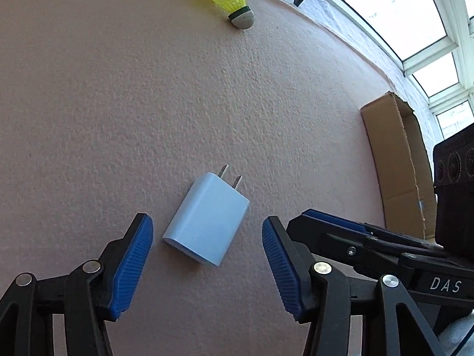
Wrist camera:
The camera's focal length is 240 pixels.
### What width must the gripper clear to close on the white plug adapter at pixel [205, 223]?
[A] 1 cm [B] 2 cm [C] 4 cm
C

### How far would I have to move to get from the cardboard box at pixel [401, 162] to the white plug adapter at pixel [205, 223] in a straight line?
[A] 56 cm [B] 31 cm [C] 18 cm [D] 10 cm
B

